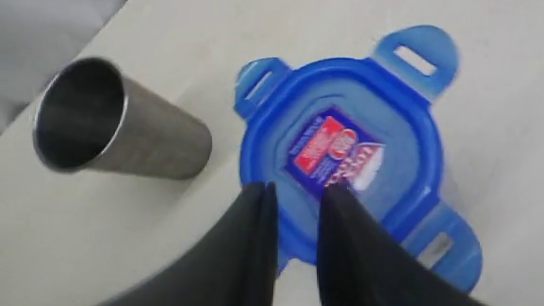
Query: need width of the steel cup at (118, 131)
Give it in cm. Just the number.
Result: 7.2
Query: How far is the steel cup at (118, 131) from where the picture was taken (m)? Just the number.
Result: 0.307
